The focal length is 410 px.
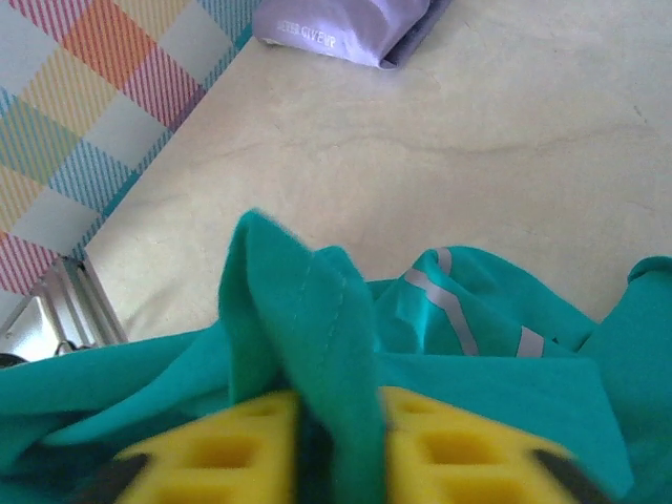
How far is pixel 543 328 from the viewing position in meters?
0.244

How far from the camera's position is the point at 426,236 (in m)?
0.338

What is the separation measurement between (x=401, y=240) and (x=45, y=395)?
0.931 ft

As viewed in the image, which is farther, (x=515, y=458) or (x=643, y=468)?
(x=643, y=468)

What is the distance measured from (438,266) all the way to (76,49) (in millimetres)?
560

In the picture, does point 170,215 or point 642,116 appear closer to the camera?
point 642,116

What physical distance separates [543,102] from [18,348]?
2.393 ft

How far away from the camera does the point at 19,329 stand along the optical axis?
61.4cm

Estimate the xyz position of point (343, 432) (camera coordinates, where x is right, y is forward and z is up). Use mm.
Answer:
(2, 74, -32)

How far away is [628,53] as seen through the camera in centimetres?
31.3

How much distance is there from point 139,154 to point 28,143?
0.472ft

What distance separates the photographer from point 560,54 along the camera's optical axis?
1.123ft

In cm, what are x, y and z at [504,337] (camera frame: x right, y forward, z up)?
(9.4, 22.3, -4.6)

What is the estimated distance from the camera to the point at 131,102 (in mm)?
608

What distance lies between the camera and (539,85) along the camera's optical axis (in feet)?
1.117

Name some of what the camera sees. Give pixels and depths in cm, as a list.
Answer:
- shirt (305, 303): 7.5 cm

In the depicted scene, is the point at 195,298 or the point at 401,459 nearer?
the point at 401,459

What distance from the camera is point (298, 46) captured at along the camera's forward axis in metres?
0.508
